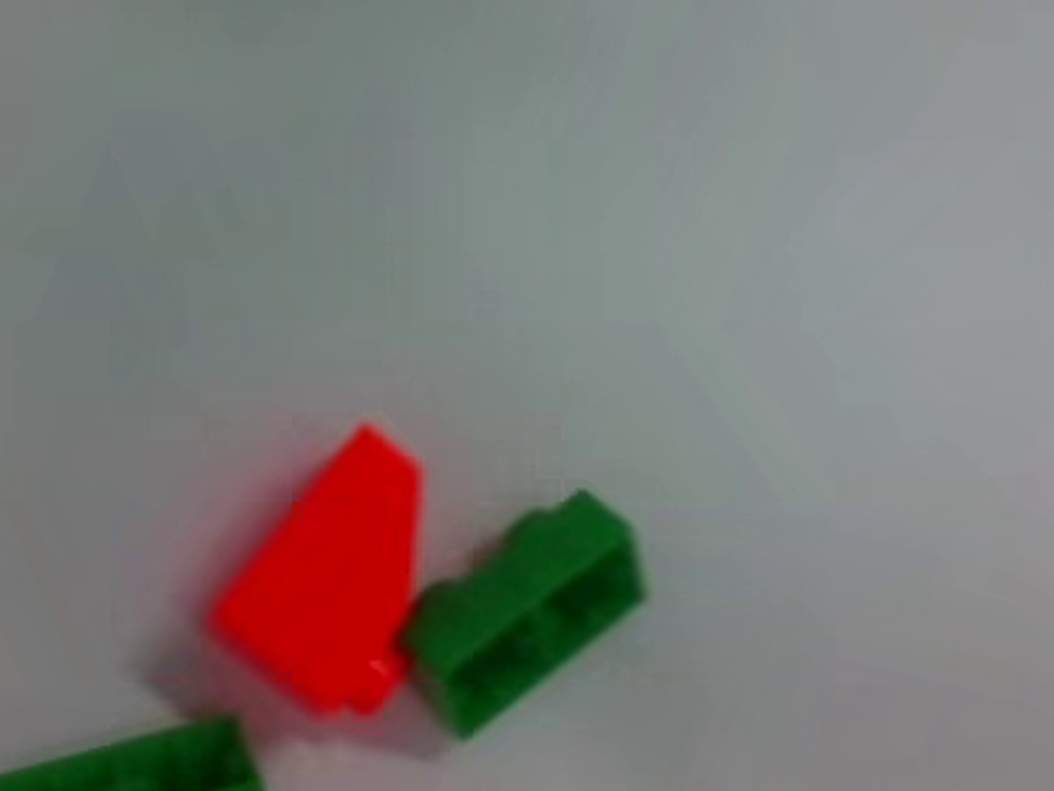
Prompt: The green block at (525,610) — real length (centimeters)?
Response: 3.2 cm

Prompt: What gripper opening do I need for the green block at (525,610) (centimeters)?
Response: 1.7 cm

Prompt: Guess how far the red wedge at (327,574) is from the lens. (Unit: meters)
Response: 0.209 m

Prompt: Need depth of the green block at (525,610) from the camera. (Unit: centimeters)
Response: 20.9 cm

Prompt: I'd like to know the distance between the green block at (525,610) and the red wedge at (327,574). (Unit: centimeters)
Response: 2.4 cm

